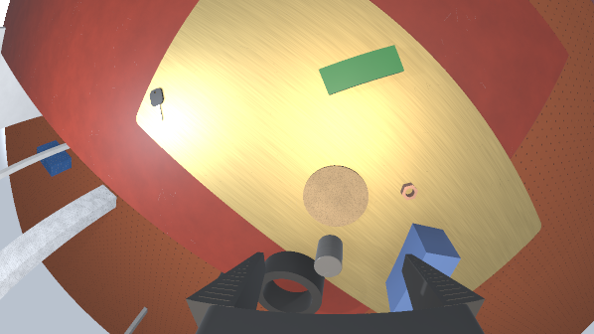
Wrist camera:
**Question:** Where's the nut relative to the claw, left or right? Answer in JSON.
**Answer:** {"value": "right"}

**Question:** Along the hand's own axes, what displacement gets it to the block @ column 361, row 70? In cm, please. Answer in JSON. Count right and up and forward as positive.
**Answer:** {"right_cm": 3.2, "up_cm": 14.7, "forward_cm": 13.3}

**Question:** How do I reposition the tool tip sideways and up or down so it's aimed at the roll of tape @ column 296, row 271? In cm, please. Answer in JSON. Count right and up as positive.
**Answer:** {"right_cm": -4.4, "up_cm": -10.9}

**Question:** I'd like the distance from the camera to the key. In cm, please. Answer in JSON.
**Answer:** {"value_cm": 28.0}

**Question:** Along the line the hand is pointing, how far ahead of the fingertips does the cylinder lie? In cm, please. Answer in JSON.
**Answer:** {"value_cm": 11.4}

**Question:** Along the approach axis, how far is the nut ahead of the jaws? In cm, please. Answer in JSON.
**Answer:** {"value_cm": 14.9}

